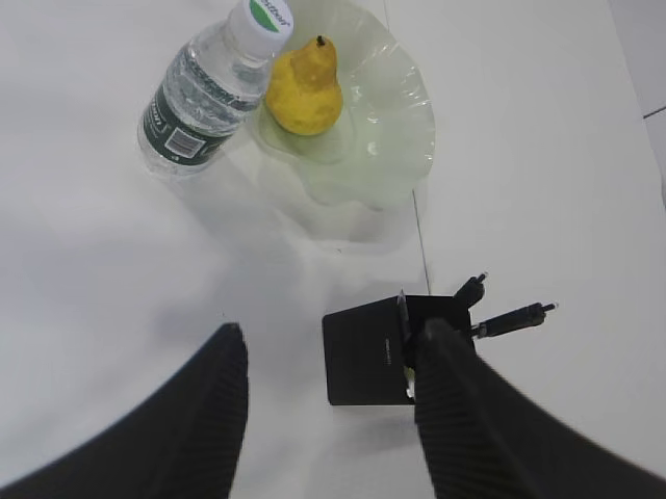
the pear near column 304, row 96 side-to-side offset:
left: 16mm
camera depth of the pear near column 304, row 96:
439mm
